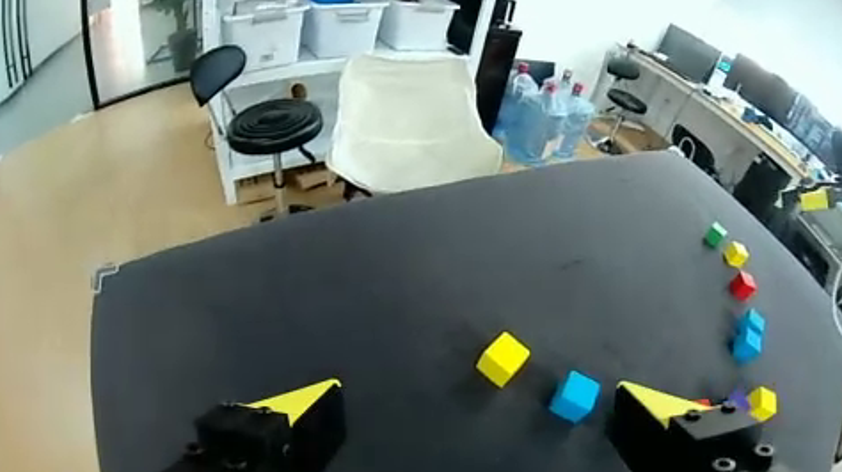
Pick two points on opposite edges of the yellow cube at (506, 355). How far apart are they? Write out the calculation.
Real span ≈ 4.4 cm
Edge pixels: (484, 377), (520, 342)
Span in pixels = √((520 − 484)² + (377 − 342)²) = 50 px
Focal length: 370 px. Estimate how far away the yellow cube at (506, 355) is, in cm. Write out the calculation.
Depth = focal length × real span ÷ span in pixels = 370 × 4.4 ÷ 50 = 32.6 cm
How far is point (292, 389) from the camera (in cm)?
26.1
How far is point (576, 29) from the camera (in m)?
2.328
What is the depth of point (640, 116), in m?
3.242
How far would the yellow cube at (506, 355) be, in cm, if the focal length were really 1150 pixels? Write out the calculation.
Depth = focal length × real span ÷ span in pixels = 1150 × 4.4 ÷ 50 = 101.2 cm
